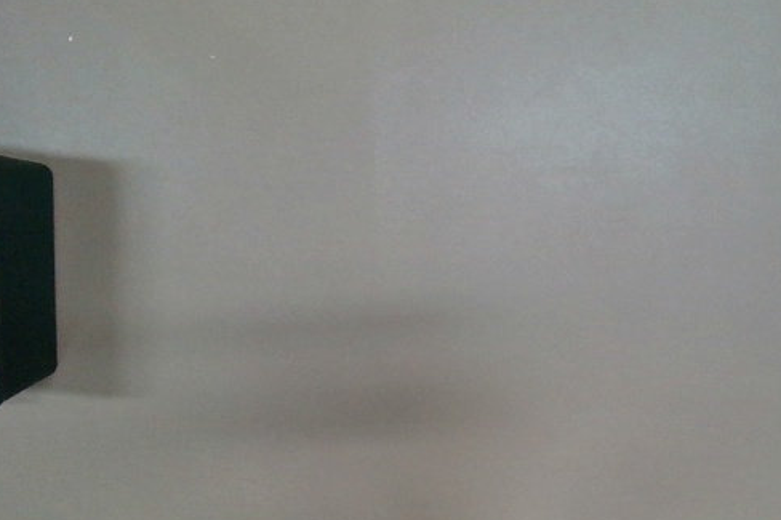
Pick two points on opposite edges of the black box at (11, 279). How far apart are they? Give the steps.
True size: about 22.0 cm
Edges: (11, 159), (11, 395)
Size in the image = 395 - 159 = 236 px
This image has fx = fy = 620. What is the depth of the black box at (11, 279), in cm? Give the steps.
Depth = focal length * true size / size in the image = 620 * 22.0 / 236 = 57.8 cm
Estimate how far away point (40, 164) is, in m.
0.601
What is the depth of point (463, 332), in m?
0.656
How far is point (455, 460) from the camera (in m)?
0.684
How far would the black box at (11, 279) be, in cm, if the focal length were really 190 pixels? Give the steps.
Depth = focal length * true size / size in the image = 190 * 22.0 / 236 = 17.7 cm
